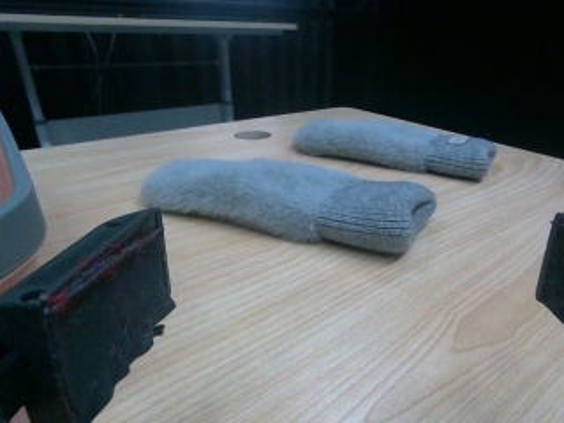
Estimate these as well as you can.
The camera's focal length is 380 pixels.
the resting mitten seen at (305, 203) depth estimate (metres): 0.268
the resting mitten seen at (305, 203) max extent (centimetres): 21.4
